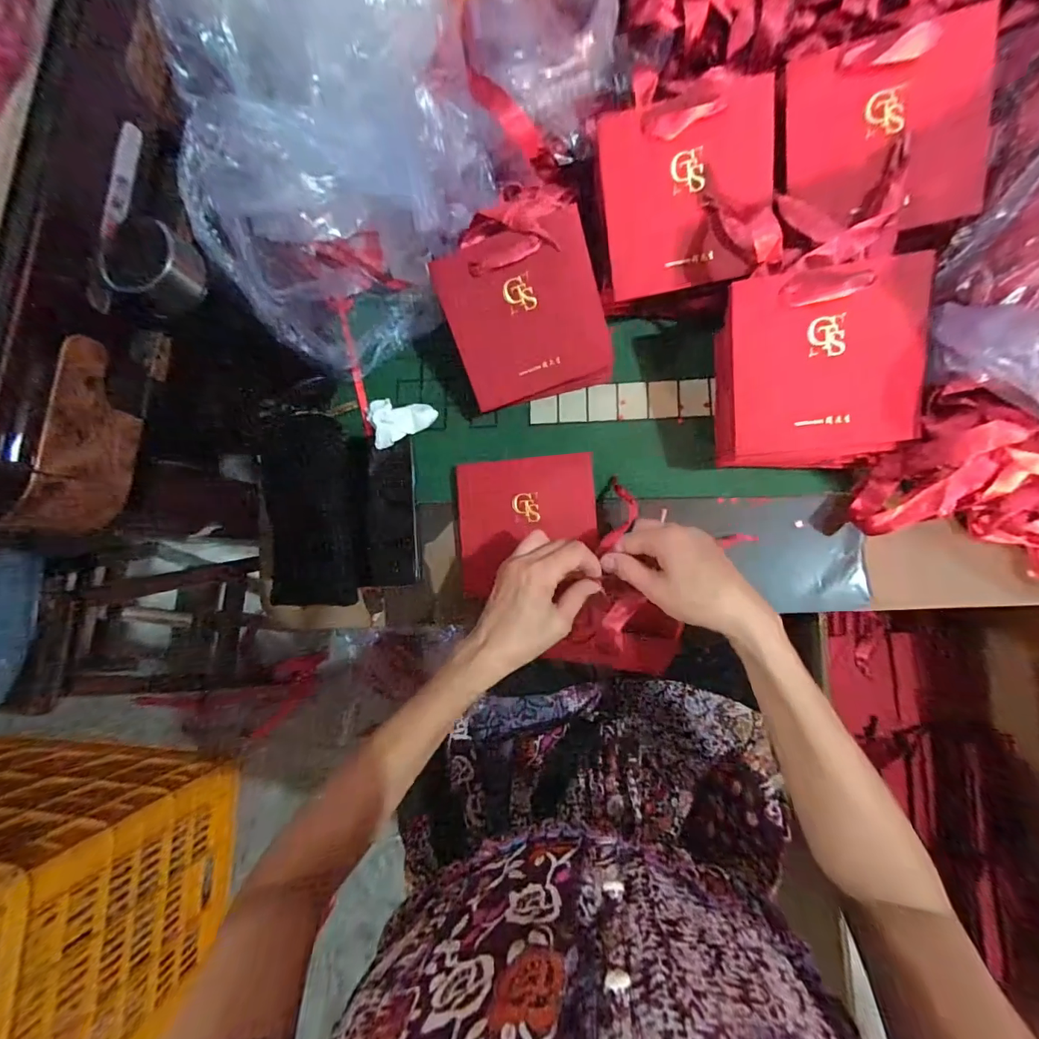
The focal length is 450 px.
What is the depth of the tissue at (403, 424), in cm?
48.1
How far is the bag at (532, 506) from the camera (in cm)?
45.8
